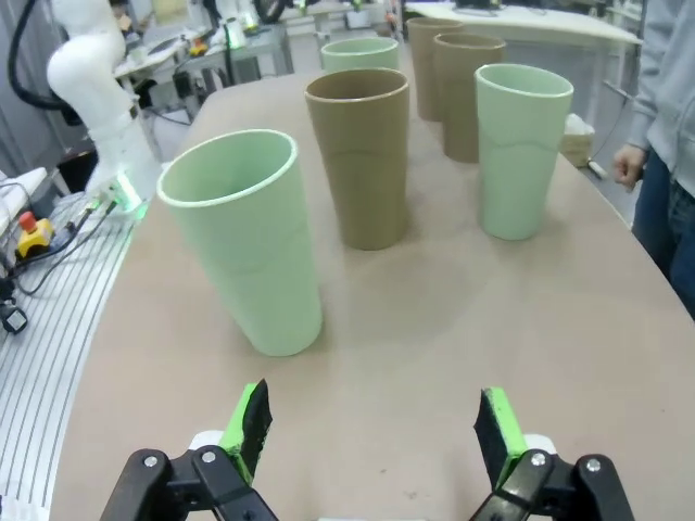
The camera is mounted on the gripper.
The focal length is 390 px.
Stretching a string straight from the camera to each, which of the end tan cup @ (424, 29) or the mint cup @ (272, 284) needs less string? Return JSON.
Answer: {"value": "the mint cup"}
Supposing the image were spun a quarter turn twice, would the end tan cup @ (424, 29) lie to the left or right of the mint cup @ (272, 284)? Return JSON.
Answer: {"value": "left"}
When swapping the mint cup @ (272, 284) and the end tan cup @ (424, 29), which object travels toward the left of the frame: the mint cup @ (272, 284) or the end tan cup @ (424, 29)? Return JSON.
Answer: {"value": "the end tan cup"}
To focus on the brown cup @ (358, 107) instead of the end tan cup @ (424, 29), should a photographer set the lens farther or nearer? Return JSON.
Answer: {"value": "nearer"}
